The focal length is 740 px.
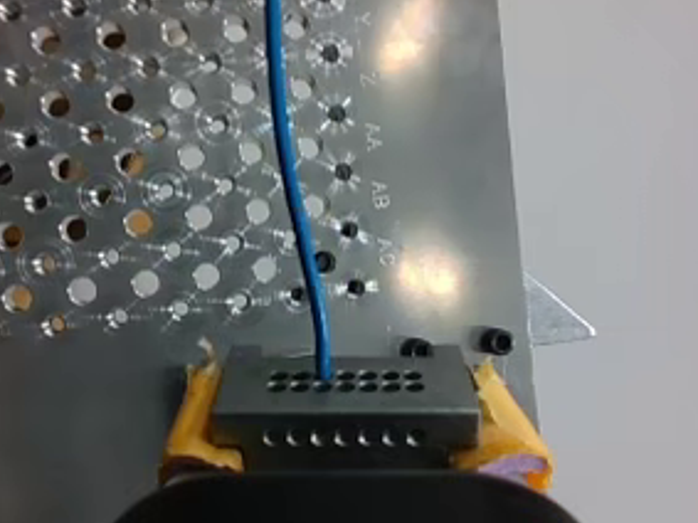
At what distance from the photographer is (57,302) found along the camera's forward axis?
0.783 ft

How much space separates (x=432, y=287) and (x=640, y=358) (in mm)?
99

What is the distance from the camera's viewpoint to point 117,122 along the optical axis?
0.793 ft

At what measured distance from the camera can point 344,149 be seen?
10.11 inches

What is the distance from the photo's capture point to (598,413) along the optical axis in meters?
0.296

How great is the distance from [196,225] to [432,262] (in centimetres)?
8.3

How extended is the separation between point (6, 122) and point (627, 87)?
23.0cm

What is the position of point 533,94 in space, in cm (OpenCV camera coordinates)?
(7.1, -6.4, 29.2)

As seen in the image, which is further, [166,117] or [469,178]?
[469,178]

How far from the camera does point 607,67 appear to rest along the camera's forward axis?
299 mm

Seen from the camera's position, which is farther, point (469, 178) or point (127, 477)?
point (469, 178)

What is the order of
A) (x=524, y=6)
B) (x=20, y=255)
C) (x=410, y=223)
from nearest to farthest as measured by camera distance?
(x=20, y=255) → (x=410, y=223) → (x=524, y=6)

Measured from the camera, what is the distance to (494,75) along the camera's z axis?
26.7 centimetres

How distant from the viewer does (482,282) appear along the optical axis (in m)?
0.267

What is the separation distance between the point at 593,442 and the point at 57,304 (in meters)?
0.208

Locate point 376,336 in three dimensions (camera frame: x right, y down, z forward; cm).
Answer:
(1.0, 2.6, 25.9)

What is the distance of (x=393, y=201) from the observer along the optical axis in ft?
0.854

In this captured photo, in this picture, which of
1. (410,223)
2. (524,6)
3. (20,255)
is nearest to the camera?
(20,255)

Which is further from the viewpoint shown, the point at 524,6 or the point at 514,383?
the point at 524,6

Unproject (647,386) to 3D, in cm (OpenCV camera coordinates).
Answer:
(12.0, 5.0, 30.0)

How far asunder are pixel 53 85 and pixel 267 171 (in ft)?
0.239

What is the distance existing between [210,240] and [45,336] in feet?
0.201

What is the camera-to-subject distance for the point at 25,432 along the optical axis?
0.237m
